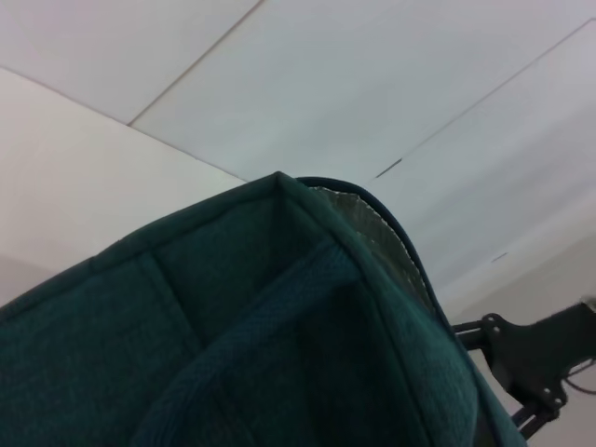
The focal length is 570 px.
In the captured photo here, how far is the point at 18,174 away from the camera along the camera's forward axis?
15.84 inches

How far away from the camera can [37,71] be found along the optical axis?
44.0 centimetres

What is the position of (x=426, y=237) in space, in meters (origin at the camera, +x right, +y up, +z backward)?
(0.251, -0.022, -1.066)

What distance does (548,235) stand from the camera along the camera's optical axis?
4.537 feet

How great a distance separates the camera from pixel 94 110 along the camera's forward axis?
0.494m

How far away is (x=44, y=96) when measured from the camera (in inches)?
17.78

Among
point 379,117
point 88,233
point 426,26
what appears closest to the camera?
point 88,233

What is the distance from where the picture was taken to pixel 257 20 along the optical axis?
480mm

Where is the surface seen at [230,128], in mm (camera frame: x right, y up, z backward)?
(-63, 101, -583)

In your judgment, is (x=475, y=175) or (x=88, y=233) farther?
(x=475, y=175)

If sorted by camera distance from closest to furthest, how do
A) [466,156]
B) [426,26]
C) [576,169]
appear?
1. [426,26]
2. [466,156]
3. [576,169]

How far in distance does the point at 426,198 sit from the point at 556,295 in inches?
35.45

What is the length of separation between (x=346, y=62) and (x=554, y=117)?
440 millimetres

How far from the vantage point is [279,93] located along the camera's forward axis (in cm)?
56.8

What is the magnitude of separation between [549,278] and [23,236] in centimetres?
152.9

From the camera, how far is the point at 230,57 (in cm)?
50.3

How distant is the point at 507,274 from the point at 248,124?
3.840 feet

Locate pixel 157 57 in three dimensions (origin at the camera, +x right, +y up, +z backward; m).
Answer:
(-0.111, 0.140, -0.473)

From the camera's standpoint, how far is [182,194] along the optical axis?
0.552m

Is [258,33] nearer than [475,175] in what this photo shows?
Yes

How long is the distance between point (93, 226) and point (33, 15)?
157 millimetres

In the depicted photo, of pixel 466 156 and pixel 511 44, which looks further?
pixel 466 156

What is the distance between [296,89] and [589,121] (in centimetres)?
58.7
